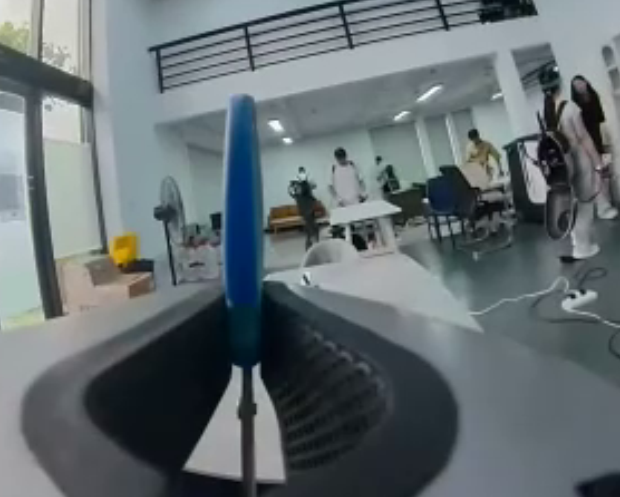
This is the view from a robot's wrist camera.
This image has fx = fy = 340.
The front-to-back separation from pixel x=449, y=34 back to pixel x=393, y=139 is 329 centimetres.
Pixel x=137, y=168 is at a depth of 373 centimetres.
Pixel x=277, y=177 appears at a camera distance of 725 centimetres.
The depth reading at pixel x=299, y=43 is 401 centimetres.
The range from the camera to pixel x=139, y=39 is 369 centimetres.
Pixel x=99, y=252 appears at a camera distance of 340 centimetres.
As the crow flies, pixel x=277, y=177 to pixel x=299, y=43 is 353 centimetres.
